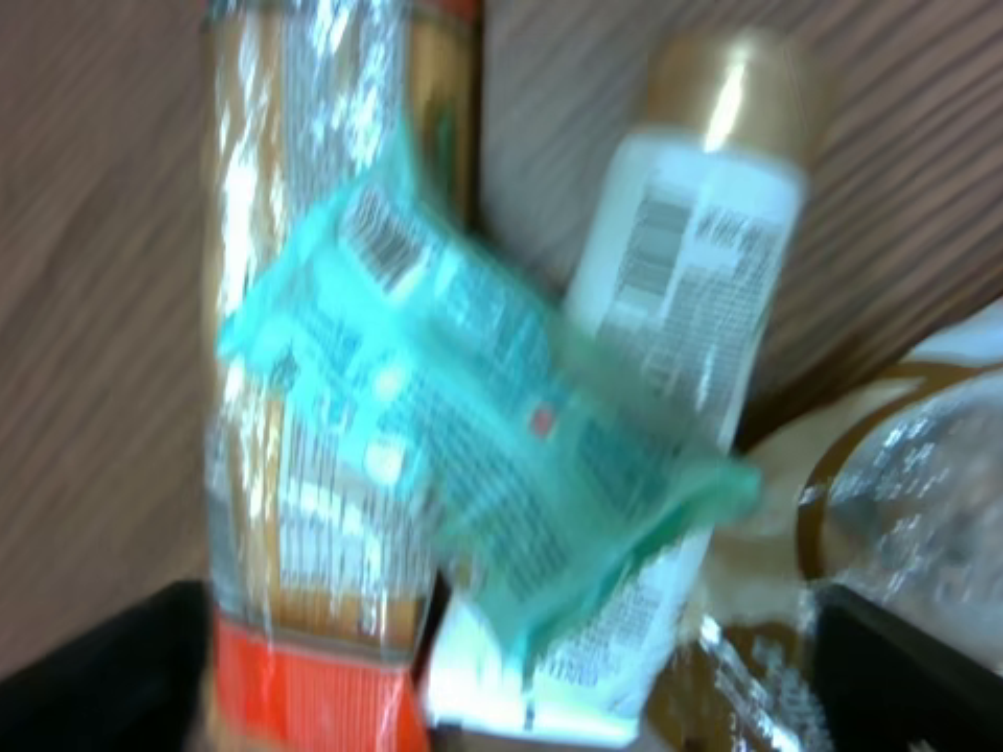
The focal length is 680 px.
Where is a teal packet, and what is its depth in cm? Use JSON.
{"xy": [494, 416], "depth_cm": 16.1}
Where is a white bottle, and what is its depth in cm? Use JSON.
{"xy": [669, 295], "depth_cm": 16.1}
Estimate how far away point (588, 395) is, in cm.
15.0
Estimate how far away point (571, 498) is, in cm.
15.5
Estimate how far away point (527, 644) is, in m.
0.164
